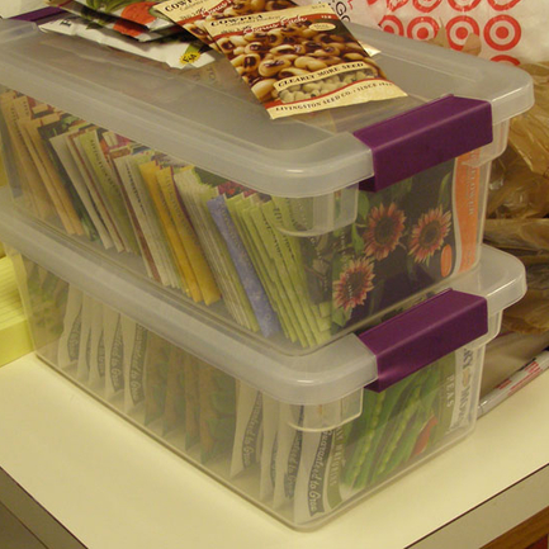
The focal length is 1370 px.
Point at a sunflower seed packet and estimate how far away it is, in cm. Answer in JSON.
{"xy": [406, 241], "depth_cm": 78.6}
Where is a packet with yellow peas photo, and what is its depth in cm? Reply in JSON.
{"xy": [301, 60], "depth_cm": 79.0}
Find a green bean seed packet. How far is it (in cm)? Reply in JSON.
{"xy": [388, 435], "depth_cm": 82.5}
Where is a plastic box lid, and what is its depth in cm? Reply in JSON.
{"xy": [241, 121], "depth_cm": 78.2}
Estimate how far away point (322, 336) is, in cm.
78.3
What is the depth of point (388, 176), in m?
0.741
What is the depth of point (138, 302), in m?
0.854
